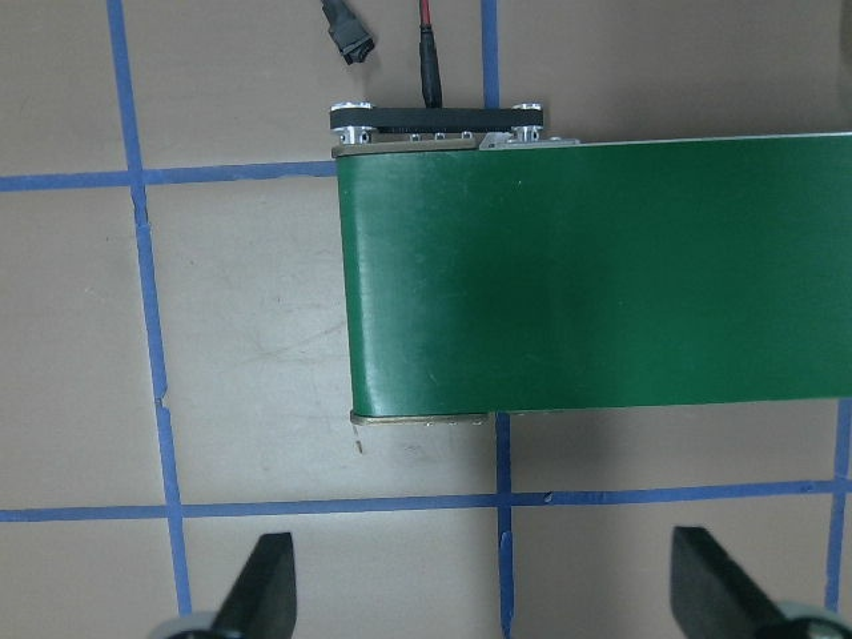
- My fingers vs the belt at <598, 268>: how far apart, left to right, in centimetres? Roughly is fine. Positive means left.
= -8
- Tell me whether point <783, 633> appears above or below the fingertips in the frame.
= below
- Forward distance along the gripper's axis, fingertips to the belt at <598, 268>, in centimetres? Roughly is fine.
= 20
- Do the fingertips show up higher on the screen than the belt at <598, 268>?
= no
